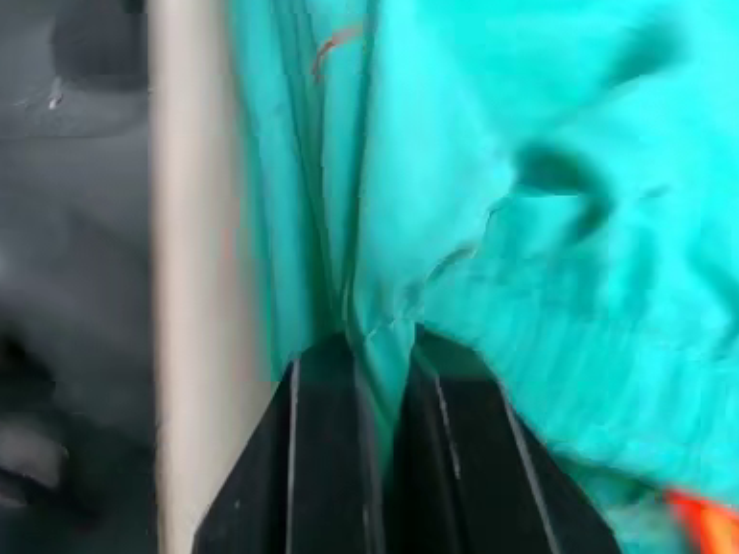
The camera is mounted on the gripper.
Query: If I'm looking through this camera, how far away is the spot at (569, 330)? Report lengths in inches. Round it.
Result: 5 in
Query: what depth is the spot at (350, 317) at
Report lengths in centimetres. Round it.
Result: 8 cm
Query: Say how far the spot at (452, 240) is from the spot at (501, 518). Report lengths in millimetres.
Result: 44 mm
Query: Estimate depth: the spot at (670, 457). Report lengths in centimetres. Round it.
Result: 11 cm
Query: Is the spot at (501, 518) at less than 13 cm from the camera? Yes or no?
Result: Yes
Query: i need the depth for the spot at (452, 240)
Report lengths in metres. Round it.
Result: 0.10 m
